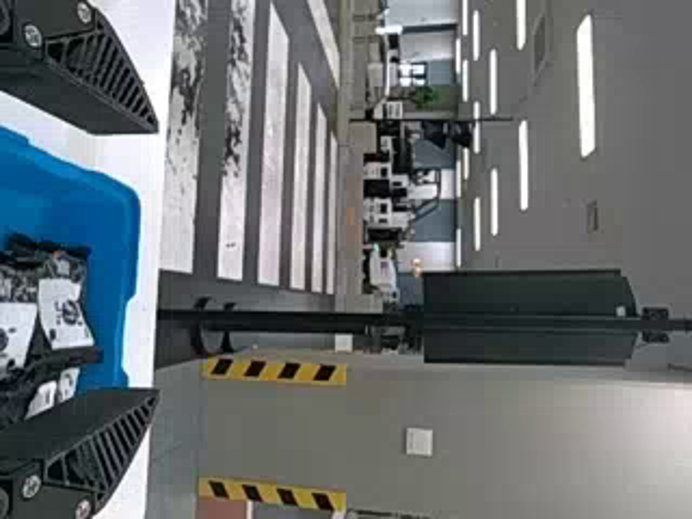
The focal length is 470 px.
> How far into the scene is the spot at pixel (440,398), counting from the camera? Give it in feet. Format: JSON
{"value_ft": 7.7}
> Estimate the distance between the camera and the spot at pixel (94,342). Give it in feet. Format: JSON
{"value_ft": 1.6}
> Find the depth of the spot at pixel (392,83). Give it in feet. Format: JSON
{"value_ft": 29.3}
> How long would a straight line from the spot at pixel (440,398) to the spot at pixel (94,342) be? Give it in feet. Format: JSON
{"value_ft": 6.8}
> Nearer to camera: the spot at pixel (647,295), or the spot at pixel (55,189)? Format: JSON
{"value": "spot at pixel (55,189)"}
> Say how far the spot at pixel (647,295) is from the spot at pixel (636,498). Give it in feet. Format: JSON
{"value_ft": 5.1}
